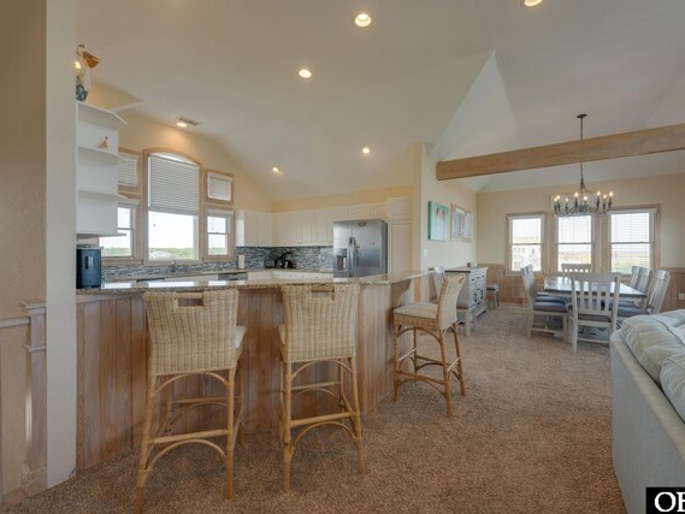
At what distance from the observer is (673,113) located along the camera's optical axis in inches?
169

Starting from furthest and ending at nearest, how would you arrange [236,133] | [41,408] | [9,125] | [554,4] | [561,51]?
[236,133] → [561,51] → [554,4] → [9,125] → [41,408]

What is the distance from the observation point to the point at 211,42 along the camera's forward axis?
10.0 ft

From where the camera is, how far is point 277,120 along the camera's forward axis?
4812mm

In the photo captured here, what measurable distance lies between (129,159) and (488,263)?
287 inches

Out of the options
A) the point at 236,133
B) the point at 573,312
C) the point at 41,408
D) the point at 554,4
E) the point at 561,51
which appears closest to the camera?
the point at 41,408

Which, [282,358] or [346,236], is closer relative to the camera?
[282,358]

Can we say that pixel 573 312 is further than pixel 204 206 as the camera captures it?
No

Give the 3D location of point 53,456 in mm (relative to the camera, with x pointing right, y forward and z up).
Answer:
(-1492, 1649, -1033)

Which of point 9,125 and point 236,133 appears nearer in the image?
point 9,125

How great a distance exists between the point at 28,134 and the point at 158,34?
1781 millimetres

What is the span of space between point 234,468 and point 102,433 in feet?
2.57

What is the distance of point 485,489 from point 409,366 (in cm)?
156

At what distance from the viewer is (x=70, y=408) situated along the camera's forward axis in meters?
1.70

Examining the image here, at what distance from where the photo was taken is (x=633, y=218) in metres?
5.97

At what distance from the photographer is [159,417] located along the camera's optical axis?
195 centimetres

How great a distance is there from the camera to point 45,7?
5.36ft

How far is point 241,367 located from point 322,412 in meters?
0.68

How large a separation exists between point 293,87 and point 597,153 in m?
3.98

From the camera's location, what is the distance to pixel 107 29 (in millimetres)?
2908

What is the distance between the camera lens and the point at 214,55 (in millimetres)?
3256

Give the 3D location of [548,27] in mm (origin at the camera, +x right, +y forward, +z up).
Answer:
(1883, 2792, 2102)

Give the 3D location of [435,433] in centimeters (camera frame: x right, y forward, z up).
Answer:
(62, 204, -117)
